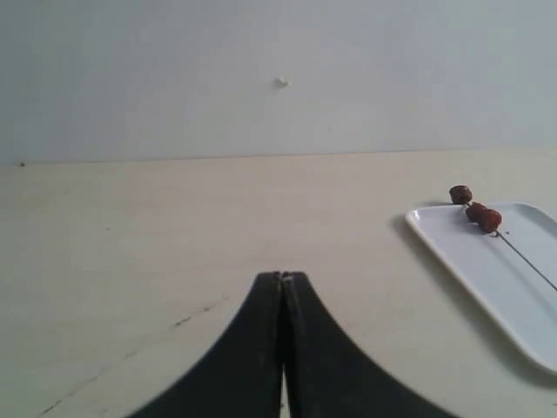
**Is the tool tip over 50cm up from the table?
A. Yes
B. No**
B

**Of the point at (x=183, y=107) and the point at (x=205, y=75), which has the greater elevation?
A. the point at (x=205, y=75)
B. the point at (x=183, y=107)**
A

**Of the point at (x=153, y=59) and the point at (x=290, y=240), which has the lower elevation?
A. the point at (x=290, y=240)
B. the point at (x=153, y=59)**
A

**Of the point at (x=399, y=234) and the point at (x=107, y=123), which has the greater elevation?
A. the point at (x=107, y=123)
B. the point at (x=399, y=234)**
A

